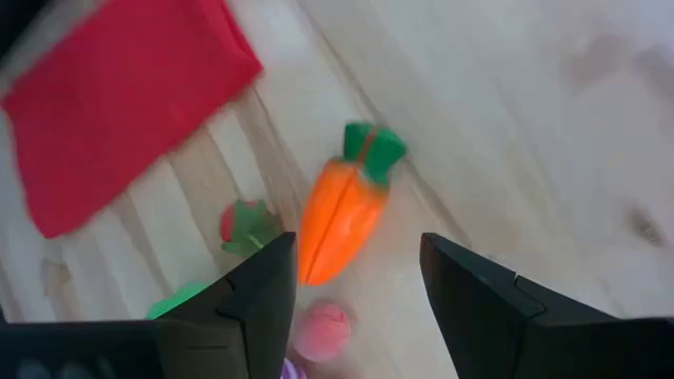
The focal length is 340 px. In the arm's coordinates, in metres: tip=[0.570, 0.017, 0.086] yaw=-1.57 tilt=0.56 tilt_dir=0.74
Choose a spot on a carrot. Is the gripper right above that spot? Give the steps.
Carrot: at (339, 219)
Going straight down, the gripper lands at: (415, 230)
Offset right in the picture ≈ -0.027 m
Offset up in the picture ≈ 0.008 m
Picture right, in the arm's axes = (cos(yaw), sin(yaw)) = (cos(-1.57), sin(-1.57)) = (0.001, -1.000)
Picture up, in the arm's axes = (-sin(yaw), cos(yaw)) = (1.000, 0.001)
Move = offset right × picture right + offset up × picture up = -0.027 × (0.001, -1.000) + 0.008 × (1.000, 0.001) = (0.008, 0.027) m
Target = tip + move = (0.570, 0.017) + (0.008, 0.027) = (0.578, 0.044) m
Distance to move = √(0.008² + 0.027²) = 0.028 m
Lined up (within 0.02 m)? 0.028 ≥ 0.02, so no
